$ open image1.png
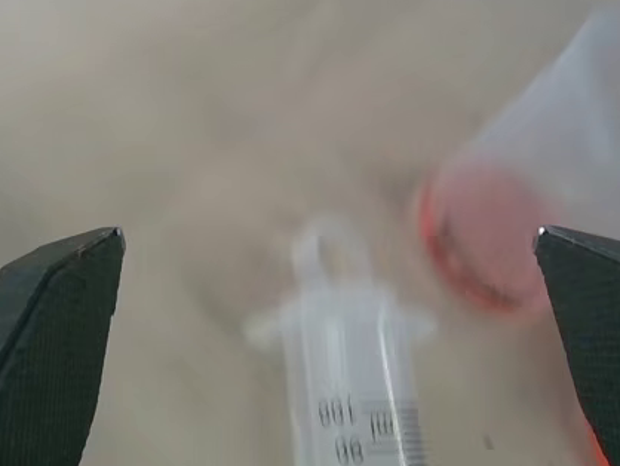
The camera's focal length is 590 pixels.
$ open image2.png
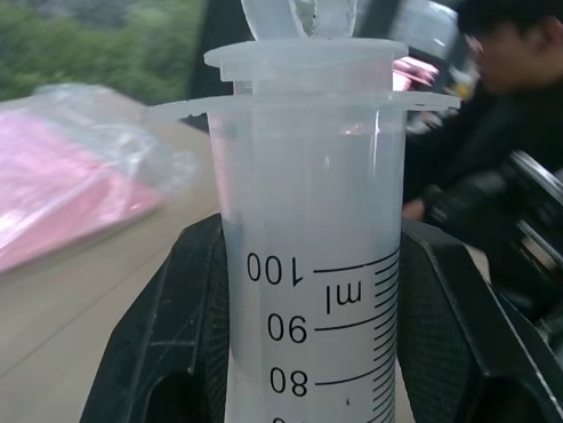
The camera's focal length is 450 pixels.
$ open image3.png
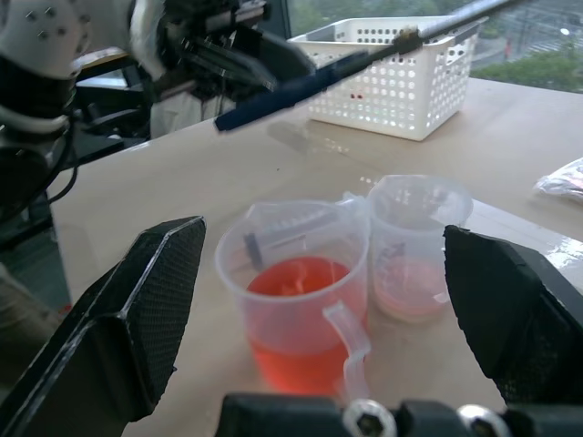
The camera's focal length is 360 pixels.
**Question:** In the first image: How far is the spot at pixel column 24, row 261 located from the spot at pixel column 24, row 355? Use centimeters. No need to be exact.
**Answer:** 2cm

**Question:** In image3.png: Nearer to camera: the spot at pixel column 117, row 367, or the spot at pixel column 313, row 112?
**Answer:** the spot at pixel column 117, row 367

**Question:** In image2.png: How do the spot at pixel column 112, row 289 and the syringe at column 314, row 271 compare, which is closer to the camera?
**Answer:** the syringe at column 314, row 271

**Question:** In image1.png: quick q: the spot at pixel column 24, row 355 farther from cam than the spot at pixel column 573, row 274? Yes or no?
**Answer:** no

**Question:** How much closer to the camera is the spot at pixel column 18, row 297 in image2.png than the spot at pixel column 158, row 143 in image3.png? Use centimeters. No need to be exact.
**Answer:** 31cm

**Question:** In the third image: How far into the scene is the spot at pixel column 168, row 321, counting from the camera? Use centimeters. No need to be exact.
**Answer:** 7cm

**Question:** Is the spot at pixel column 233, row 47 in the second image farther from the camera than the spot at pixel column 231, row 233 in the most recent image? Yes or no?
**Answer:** no

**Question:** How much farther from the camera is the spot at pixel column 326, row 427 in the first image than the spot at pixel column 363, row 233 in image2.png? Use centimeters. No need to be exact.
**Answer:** 7cm

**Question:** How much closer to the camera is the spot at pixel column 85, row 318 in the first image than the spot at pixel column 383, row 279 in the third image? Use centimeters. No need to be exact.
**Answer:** 19cm

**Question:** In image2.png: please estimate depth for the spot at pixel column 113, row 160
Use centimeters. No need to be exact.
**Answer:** 51cm

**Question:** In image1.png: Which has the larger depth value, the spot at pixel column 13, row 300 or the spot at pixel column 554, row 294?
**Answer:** the spot at pixel column 554, row 294

